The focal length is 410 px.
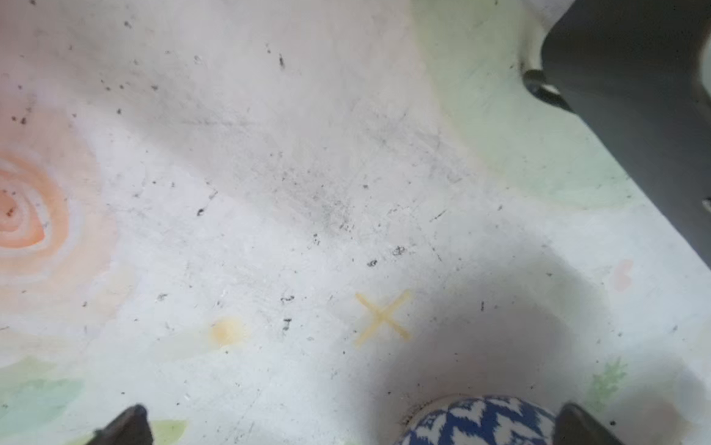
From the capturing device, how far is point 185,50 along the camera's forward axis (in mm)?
122

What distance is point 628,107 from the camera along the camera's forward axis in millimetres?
106

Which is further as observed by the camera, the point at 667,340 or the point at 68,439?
the point at 667,340

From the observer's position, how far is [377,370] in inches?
7.43

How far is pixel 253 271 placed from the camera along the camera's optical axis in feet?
0.513

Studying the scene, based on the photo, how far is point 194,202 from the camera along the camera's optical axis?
0.141 metres

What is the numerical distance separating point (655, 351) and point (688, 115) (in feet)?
0.603

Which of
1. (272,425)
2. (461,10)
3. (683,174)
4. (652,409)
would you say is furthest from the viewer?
(652,409)

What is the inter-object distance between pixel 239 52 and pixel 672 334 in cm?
25.1

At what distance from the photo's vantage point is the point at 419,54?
0.451 ft

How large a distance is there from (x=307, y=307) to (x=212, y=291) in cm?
3.7

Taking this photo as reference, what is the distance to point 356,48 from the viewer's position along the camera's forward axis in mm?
132

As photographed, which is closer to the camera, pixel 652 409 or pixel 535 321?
pixel 535 321

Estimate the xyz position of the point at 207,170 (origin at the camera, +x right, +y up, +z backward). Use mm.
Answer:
(-50, 17, -138)

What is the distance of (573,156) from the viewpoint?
0.548 ft

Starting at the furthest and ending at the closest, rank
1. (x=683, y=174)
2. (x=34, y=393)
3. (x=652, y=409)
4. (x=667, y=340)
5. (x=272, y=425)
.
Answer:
(x=652, y=409) → (x=667, y=340) → (x=272, y=425) → (x=34, y=393) → (x=683, y=174)

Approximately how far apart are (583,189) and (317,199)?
113mm

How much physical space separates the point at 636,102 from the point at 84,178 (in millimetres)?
160

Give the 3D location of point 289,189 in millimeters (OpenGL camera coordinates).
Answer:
(-24, 12, -147)

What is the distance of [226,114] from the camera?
5.20 inches

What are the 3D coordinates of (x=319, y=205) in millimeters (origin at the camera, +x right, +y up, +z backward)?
(-13, 6, -152)

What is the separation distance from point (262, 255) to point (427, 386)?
102 mm

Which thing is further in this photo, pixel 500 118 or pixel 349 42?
pixel 500 118
